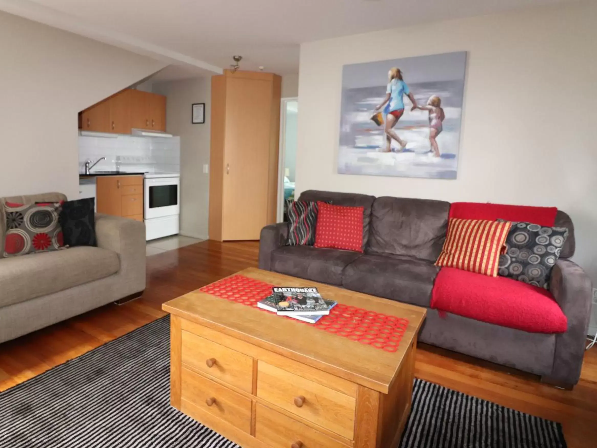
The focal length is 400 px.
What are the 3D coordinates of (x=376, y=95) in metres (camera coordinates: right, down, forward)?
(0.69, -1.16, 3.67)

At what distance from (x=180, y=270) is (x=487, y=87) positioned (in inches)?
128

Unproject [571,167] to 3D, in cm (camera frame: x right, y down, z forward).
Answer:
(196, -40, 304)

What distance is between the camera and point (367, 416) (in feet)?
4.61

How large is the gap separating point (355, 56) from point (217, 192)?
8.57ft

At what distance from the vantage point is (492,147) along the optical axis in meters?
3.28

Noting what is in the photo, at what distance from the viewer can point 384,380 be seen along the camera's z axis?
1.35 metres

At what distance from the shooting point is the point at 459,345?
251cm

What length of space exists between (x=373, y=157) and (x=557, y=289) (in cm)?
184

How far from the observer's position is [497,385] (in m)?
2.33

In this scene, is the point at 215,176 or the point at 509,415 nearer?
the point at 509,415

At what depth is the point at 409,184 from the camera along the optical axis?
3612 millimetres

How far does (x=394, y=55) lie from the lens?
11.7ft

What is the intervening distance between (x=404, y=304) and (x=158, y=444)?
132 centimetres

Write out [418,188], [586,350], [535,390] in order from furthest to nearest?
[418,188], [586,350], [535,390]

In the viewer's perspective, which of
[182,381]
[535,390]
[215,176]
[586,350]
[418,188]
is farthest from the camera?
[215,176]

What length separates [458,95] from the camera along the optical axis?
3348 millimetres

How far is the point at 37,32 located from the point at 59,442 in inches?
131

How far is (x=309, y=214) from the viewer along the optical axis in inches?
136

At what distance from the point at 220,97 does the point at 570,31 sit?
3763 millimetres

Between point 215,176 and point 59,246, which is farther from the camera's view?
point 215,176

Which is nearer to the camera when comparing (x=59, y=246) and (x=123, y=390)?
(x=123, y=390)

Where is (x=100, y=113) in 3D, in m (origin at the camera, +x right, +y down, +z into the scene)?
(-2.46, -1.37, 4.79)
